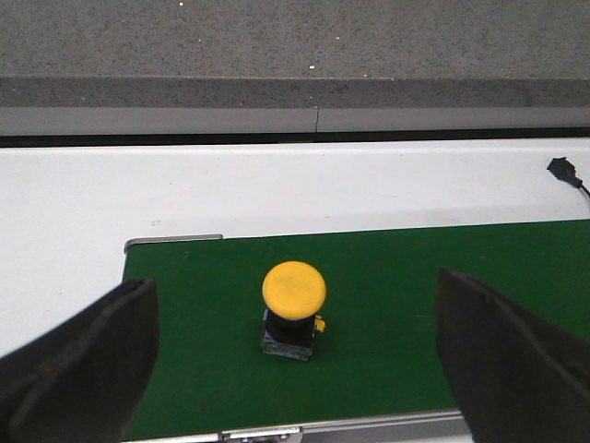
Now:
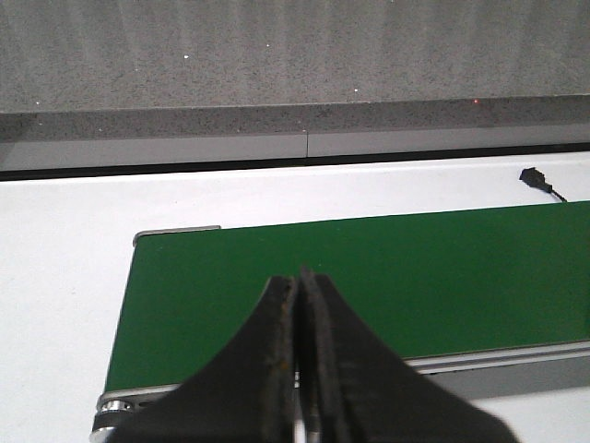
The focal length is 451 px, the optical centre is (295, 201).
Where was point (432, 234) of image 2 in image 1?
[457, 255]
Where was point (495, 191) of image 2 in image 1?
[521, 184]
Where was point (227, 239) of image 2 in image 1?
[229, 252]
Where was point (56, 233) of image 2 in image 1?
[38, 218]
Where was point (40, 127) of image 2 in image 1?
[13, 93]
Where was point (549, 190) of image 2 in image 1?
[579, 185]
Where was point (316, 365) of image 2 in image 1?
on the gripper
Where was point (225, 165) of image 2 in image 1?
[225, 138]
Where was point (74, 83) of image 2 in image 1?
[50, 37]
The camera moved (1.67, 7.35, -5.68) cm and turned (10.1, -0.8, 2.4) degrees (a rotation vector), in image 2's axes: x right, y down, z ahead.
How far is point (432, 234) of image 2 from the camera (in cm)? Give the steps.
In image 1: (457, 255)
Lens distortion: small
Without the rotation = (457, 255) rotated by (-10.1, 0.8, -2.4) degrees = (474, 331)
Shift in y = 331 - 234 = 97 px
Pixels from centre = 331 - 201 = 130 px
Depth = (focal length * move down - pixels from centre * move ahead) / shift = (451 * 7.35 - 130 * (-5.68)) / 97 = (3314.85 - (-738.4)) / 97 = 4053.25 / 97 = 41.8 cm
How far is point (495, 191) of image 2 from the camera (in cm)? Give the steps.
In image 1: (521, 184)
Lens distortion: small
Without the rotation = (521, 184) rotated by (-10.1, 0.8, -2.4) degrees = (531, 254)
Shift in y = 254 - 191 = 63 px
Pixels from centre = 254 - 201 = 53 px
Depth = (focal length * move down - pixels from centre * move ahead) / shift = (451 * 7.35 - 53 * (-5.68)) / 63 = (3314.85 - (-301.04)) / 63 = 3615.89 / 63 = 57.4 cm
